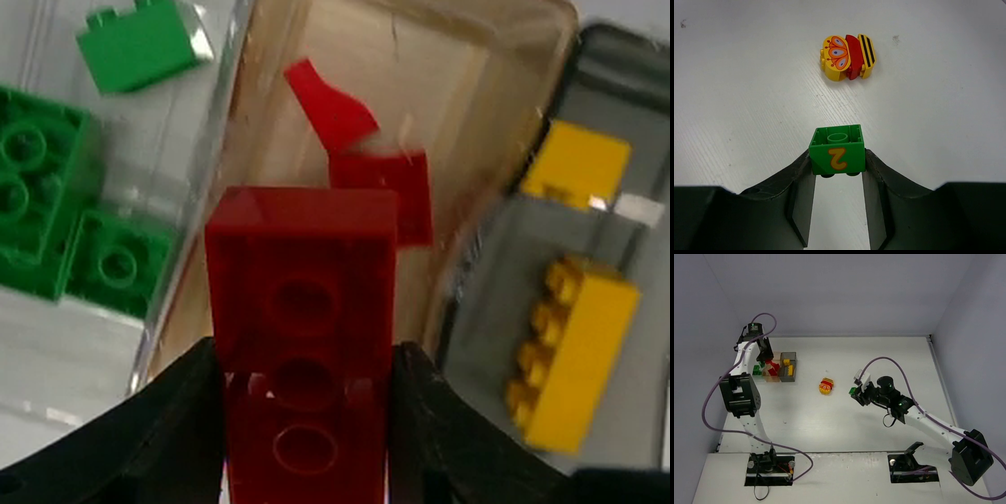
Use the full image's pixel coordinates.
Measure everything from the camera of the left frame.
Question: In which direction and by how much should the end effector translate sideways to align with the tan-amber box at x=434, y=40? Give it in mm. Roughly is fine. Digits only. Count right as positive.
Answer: +41

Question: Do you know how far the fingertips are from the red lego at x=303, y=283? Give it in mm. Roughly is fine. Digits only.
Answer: 37

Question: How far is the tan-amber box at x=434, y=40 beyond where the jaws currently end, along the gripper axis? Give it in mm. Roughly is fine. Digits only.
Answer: 132

